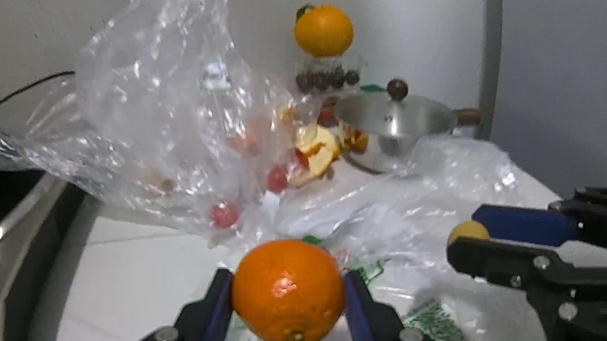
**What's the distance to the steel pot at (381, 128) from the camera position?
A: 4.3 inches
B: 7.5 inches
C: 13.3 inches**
C

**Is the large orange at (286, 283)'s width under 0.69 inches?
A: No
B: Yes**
A

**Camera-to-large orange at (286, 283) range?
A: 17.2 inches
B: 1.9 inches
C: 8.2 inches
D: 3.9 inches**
D

